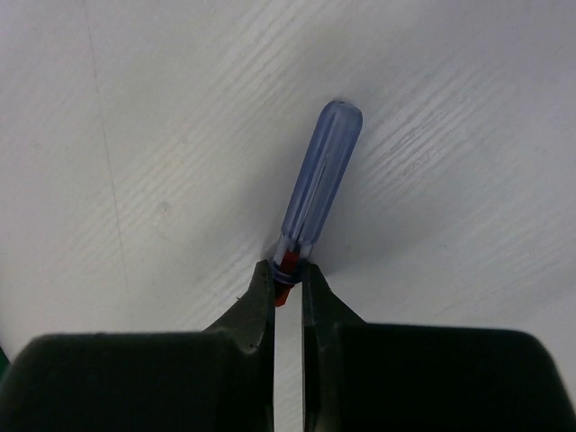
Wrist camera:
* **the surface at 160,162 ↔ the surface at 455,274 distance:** 13 cm
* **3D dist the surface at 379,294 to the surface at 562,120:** 9 cm
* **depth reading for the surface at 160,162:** 13 cm
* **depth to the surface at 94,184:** 14 cm
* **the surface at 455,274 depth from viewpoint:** 14 cm
